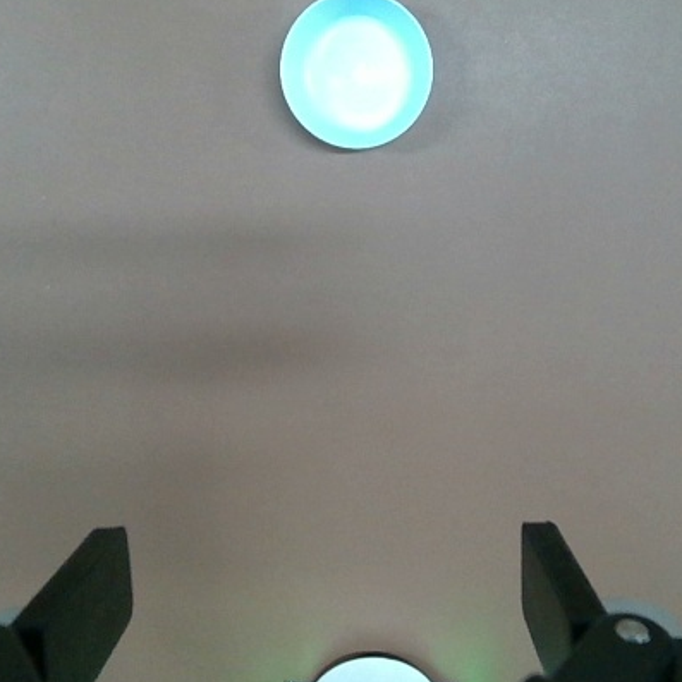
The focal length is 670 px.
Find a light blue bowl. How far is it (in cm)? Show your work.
Position in the image: (356, 50)
Edge pixels: (280, 69), (432, 69)
Size in pixels = 432 − 280 = 152 px
Real size ≈ 12.3 cm
Distance = focal length × real size / size in pixels = 670 × 12.3 / 152 = 54.2 cm
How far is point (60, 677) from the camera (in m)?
0.116
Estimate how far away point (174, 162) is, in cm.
57.8
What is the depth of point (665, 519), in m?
0.654
